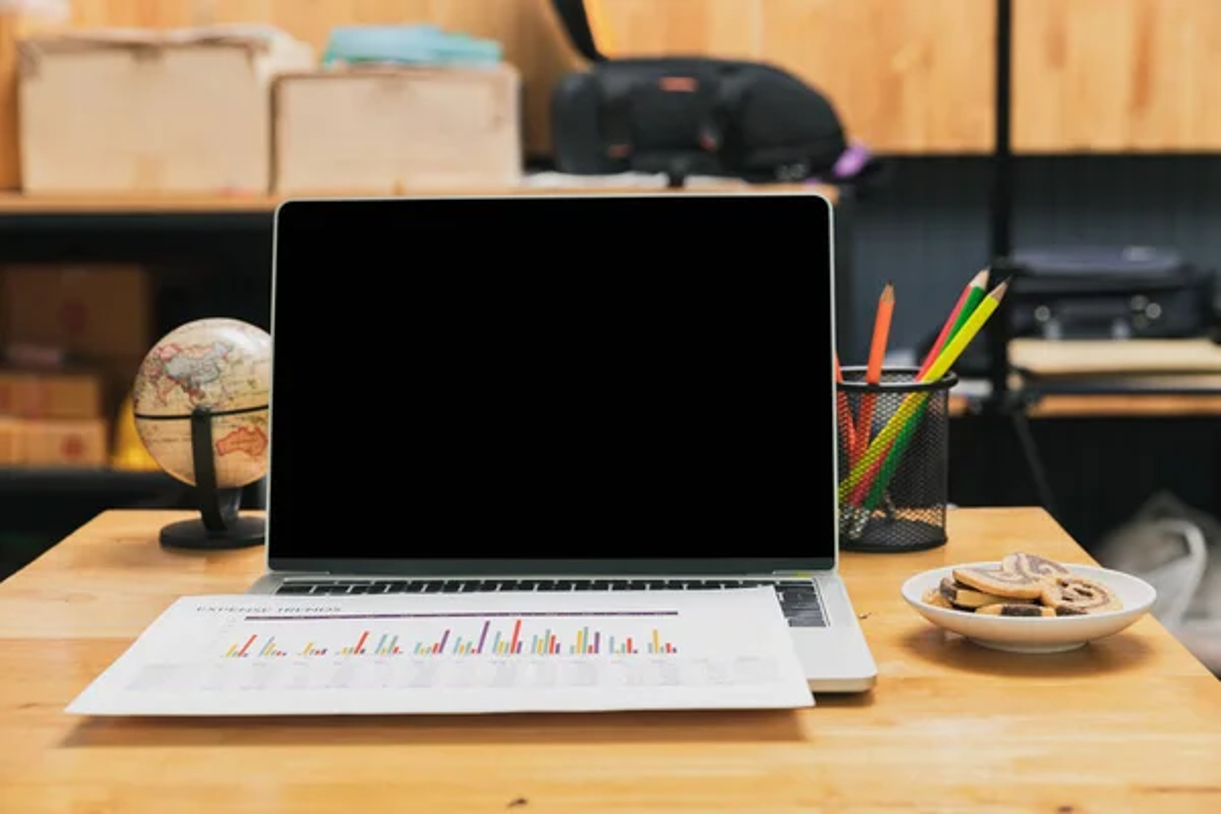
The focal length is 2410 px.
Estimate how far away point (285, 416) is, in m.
1.304
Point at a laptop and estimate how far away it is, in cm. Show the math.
Location: (562, 399)
Edges: (275, 369), (831, 436)
Apparent size = √((831 - 275)² + (436 - 369)²) = 560 px
Actual size ≈ 30.2 cm
Distance = focal length × actual size / apparent size = 2410 × 30.2 / 560 = 130.0 cm
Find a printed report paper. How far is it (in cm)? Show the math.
Location: (458, 654)
Edges: (68, 709), (788, 648)
Apparent size = √((788 - 68)² + (709 - 648)²) = 723 px
Actual size ≈ 34.7 cm
Distance = focal length × actual size / apparent size = 2410 × 34.7 / 723 = 115.7 cm
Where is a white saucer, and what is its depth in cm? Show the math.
Location: (1036, 625)
Edges: (916, 611), (1148, 611)
Apparent size = 1148 - 916 = 232 px
Actual size ≈ 11.4 cm
Distance = focal length × actual size / apparent size = 2410 × 11.4 / 232 = 118.4 cm
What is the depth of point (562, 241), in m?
1.312
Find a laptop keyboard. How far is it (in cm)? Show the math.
Location: (788, 591)
Edges: (279, 587), (821, 599)
Apparent size = √((821 - 279)² + (599 - 587)²) = 542 px
Actual size ≈ 27.8 cm
Distance = focal length × actual size / apparent size = 2410 × 27.8 / 542 = 123.6 cm
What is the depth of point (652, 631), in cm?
118.0
